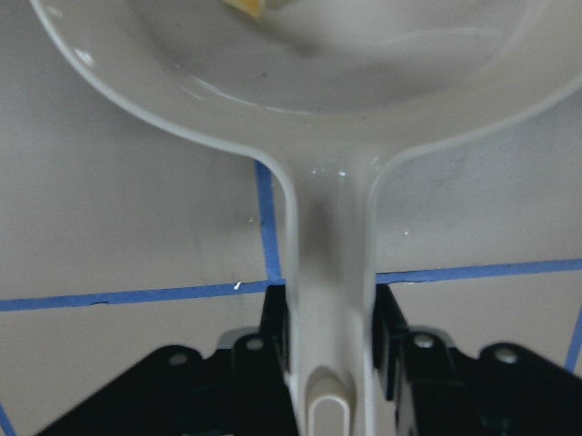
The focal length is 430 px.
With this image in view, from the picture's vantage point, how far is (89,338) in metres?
0.325

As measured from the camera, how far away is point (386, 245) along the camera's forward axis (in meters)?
0.299

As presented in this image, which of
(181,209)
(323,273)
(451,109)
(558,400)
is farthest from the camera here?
(181,209)

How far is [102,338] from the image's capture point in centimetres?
32.6

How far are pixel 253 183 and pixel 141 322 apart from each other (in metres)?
0.141

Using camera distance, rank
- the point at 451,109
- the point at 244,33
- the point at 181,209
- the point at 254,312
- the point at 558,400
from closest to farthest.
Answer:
the point at 558,400 < the point at 451,109 < the point at 244,33 < the point at 181,209 < the point at 254,312

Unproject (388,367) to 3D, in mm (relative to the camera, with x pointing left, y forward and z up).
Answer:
(-26, 121, -43)

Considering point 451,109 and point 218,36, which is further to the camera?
point 218,36

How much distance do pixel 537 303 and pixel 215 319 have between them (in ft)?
0.805

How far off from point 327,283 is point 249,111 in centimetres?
9.3

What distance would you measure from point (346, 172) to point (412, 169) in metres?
0.134

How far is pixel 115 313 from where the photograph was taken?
1.039ft

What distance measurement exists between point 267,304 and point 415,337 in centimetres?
4.8

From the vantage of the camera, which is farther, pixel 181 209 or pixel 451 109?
pixel 181 209

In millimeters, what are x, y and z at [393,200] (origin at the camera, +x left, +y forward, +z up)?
(-64, 285, 11)

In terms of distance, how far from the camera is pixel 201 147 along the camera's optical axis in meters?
0.267

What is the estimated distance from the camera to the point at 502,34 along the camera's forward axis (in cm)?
18.5

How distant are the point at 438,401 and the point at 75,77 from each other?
25.4 centimetres

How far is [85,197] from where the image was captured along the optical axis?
0.278 metres

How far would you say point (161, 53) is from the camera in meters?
0.194

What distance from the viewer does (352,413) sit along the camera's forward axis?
0.150 meters

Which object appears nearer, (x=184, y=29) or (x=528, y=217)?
(x=184, y=29)

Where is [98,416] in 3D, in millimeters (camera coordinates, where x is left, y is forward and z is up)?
(40, 86, -41)
